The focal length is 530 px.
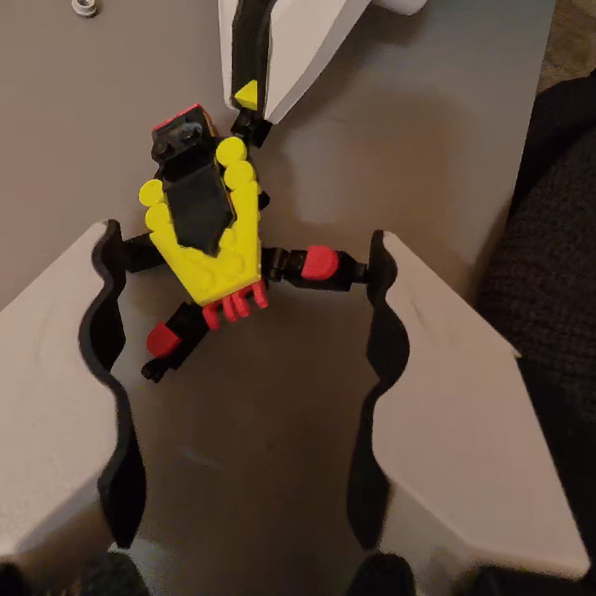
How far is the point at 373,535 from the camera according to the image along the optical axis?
0.260 ft

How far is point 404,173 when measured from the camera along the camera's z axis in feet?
0.692

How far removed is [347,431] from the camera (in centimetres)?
17.7

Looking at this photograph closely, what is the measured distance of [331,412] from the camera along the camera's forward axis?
6.93 inches

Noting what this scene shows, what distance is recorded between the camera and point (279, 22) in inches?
5.34

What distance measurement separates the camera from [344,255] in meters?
0.136

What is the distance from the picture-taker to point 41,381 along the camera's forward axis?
82mm

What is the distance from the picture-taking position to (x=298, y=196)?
19.0cm
